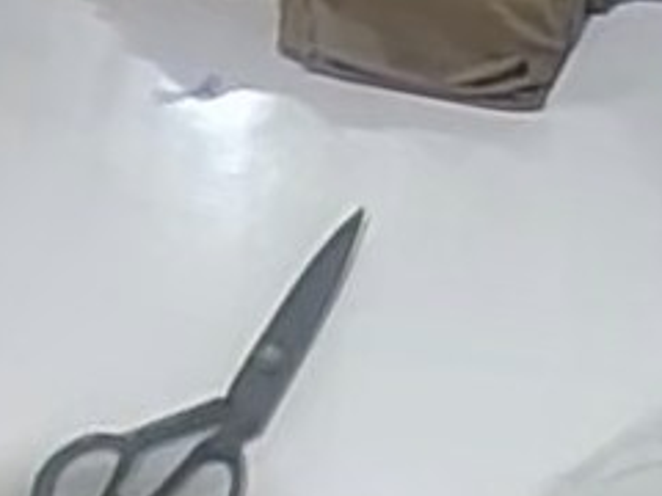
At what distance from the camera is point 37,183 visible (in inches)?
34.62

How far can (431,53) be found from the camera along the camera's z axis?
90.9 centimetres

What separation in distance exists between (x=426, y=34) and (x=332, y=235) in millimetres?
151

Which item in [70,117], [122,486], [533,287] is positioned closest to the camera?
[122,486]

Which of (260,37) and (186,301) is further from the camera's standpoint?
(260,37)

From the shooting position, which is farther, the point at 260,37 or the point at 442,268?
the point at 260,37

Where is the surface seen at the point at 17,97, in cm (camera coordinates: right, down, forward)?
(-15.7, -7.5, 91.4)

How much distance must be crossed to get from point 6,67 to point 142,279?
0.520 ft

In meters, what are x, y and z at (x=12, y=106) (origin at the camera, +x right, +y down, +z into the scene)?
(-0.159, -0.071, 0.910)

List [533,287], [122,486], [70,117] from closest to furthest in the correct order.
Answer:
[122,486], [533,287], [70,117]

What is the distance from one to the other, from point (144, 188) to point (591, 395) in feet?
0.814

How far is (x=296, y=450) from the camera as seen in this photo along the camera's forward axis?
2.574 feet

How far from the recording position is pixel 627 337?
786 millimetres

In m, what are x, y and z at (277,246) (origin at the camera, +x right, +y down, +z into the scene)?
(-0.025, -0.001, 0.848)

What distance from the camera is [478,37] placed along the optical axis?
35.58 inches

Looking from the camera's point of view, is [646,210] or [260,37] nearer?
[646,210]

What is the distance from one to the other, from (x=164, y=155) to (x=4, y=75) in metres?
0.100

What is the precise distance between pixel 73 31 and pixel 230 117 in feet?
0.354

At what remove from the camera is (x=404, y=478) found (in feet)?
2.514

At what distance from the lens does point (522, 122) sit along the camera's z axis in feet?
2.882

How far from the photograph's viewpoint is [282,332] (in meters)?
0.752

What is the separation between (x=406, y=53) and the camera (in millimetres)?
904

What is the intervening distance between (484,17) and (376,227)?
0.134m
